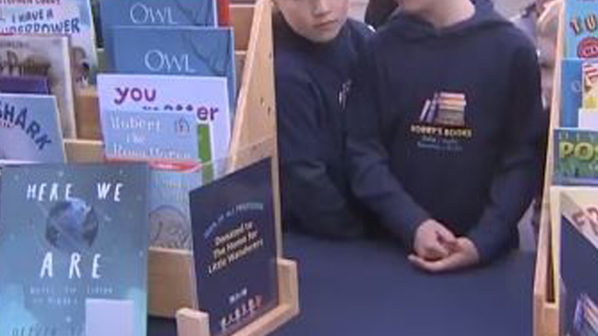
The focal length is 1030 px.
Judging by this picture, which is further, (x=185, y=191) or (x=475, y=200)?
(x=475, y=200)

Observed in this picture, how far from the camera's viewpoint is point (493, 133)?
1.81 m

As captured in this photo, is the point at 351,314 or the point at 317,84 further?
the point at 317,84

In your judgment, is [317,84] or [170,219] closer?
[170,219]

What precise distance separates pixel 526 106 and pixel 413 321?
18.3 inches

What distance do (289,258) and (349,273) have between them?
130 millimetres

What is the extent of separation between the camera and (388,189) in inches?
71.9

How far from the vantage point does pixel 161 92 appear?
5.37ft

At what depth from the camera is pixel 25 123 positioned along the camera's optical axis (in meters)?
1.72

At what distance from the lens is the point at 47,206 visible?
158cm

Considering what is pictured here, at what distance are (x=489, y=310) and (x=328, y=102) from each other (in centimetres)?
55

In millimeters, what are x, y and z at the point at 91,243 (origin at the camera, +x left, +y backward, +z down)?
(311, -1554, 113)

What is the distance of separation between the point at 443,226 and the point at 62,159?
670 millimetres

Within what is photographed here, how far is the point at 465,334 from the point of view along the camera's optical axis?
1.51m

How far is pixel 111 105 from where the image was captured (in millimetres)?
1668

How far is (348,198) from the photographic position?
76.1 inches

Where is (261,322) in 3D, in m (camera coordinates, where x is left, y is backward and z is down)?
(0.06, -1.57, 0.23)

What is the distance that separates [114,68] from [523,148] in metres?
0.72

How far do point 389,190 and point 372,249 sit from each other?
0.12 meters

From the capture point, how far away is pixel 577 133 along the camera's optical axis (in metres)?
1.40

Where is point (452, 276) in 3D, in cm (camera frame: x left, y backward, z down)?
(-26, -172, 18)
